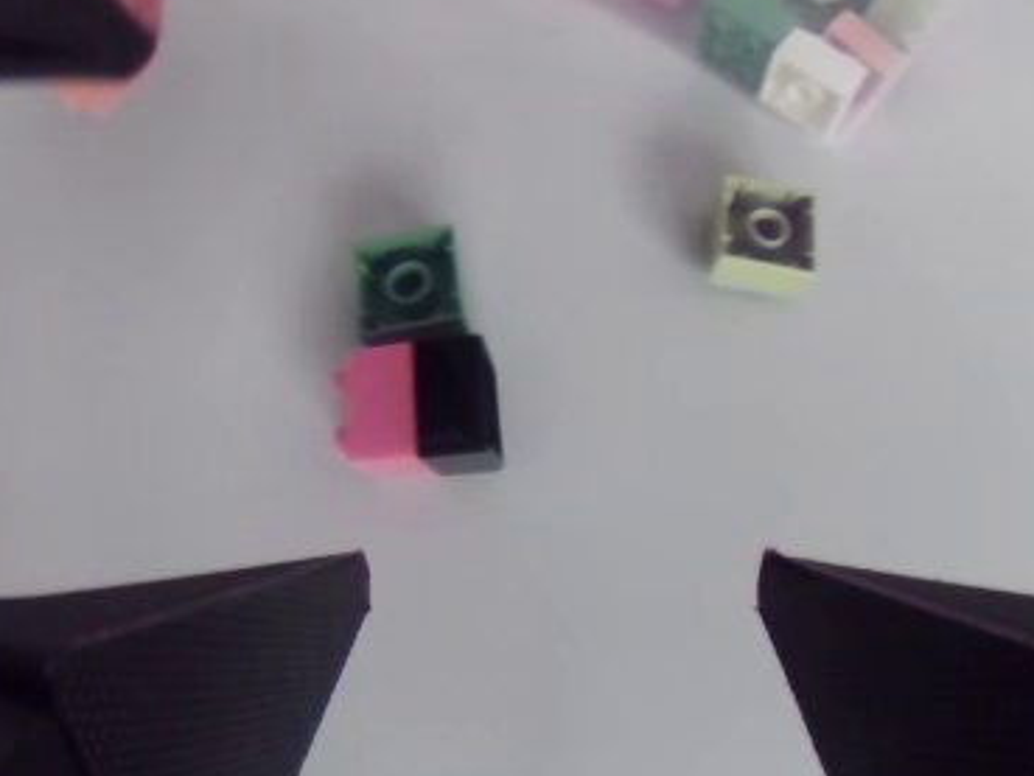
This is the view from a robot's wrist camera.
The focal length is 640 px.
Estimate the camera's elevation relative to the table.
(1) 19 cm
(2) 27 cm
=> 1
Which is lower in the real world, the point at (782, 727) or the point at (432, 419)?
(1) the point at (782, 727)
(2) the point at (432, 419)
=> 1
